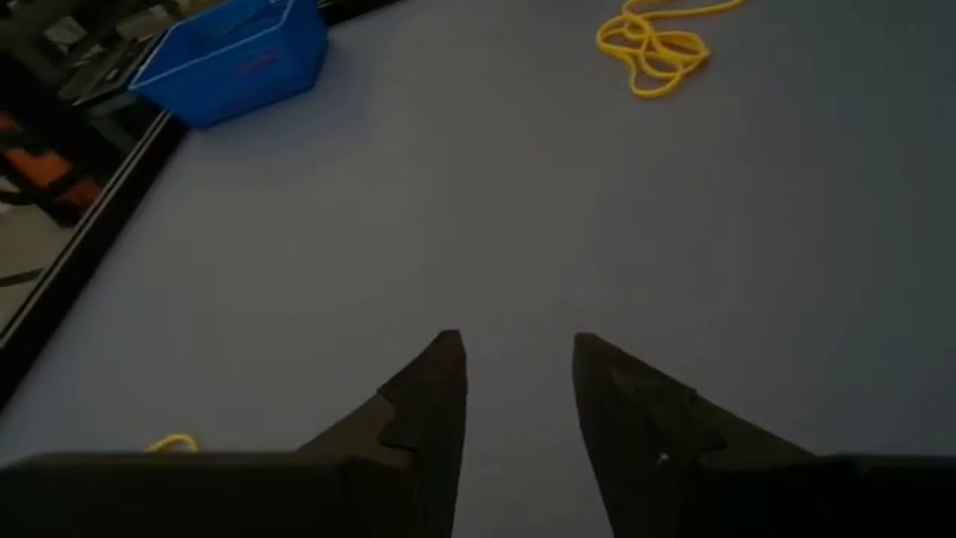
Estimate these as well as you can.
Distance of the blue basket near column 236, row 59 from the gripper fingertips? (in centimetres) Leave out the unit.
37.7

